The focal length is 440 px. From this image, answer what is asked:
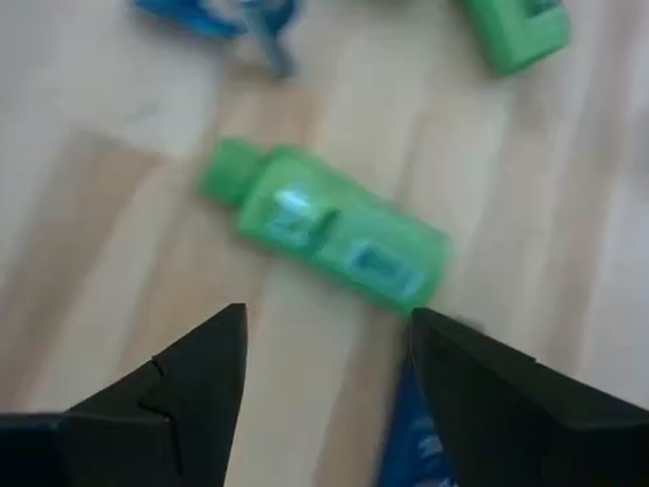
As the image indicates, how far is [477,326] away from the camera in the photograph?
8.54 inches

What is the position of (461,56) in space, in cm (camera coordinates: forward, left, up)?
(22.2, -6.7, 9.2)

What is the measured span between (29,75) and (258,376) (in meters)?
0.139

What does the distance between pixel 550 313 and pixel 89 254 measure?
222 mm

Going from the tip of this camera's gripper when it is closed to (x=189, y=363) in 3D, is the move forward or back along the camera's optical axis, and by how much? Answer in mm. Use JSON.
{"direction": "back", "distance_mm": 38}

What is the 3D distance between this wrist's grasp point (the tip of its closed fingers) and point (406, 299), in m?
0.066

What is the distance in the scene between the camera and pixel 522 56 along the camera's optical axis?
20.1cm

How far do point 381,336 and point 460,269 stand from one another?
52mm

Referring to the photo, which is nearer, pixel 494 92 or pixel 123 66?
pixel 123 66

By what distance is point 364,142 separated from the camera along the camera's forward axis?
0.647 ft

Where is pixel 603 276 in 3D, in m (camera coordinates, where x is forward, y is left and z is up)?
(0.254, -0.154, -0.019)

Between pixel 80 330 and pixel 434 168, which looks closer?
pixel 80 330

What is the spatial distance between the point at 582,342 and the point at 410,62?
173 mm

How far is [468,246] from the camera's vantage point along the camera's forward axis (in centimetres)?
21.7

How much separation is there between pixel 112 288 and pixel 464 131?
175 mm

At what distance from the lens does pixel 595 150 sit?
258mm

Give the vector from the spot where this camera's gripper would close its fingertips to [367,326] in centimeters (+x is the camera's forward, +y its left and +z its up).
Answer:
(8.3, -1.7, -1.6)

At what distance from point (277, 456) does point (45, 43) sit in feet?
0.583

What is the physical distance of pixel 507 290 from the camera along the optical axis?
0.226 meters

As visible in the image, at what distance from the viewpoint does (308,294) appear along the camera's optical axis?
0.183m

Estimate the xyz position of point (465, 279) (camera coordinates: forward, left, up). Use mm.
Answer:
(215, -67, -17)

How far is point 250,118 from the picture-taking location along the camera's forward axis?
177mm

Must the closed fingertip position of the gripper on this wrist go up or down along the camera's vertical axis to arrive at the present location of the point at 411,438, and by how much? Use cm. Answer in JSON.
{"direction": "down", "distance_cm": 5.8}

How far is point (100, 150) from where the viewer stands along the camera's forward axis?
6.02 inches

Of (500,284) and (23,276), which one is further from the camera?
(500,284)
